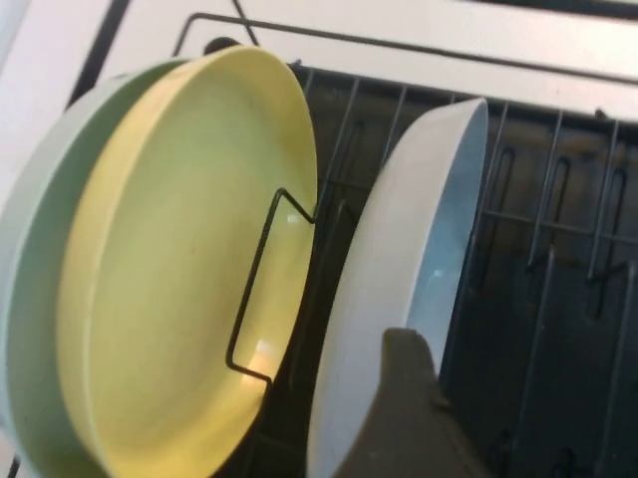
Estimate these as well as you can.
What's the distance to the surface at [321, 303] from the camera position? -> Approx. 36.4 cm
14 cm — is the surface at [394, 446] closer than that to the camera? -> Yep
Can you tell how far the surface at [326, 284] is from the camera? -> Approx. 36.7 cm
